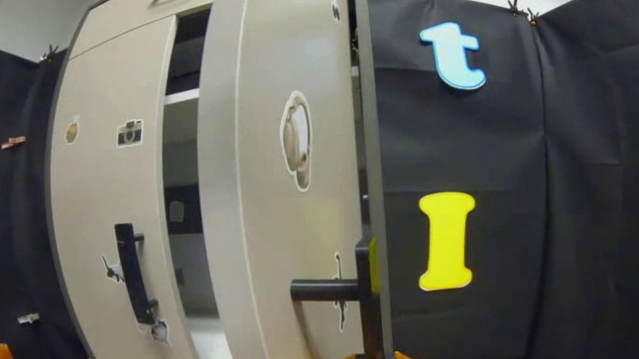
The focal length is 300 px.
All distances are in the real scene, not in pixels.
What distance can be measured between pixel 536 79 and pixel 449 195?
515 millimetres

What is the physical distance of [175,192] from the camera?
1.723 ft

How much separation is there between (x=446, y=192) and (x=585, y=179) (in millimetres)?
407

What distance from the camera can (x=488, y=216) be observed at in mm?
674

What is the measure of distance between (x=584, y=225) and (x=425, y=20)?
78.8cm

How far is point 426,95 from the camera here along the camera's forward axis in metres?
0.703

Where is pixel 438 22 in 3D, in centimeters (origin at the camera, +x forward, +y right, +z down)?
(70.7, 30.9, -55.3)

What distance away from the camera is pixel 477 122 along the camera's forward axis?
2.248 feet

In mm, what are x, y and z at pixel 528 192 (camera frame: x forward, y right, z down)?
(661, 552, 18)

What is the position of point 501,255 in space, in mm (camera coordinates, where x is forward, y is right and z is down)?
(664, 478, 214)

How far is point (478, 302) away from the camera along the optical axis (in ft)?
2.182

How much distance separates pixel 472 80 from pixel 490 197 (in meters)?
0.367

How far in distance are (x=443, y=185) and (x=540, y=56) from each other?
0.613m

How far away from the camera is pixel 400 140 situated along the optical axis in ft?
2.317

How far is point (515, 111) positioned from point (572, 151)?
203 millimetres

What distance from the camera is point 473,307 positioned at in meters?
0.666

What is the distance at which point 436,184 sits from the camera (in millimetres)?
692

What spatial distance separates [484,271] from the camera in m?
0.668
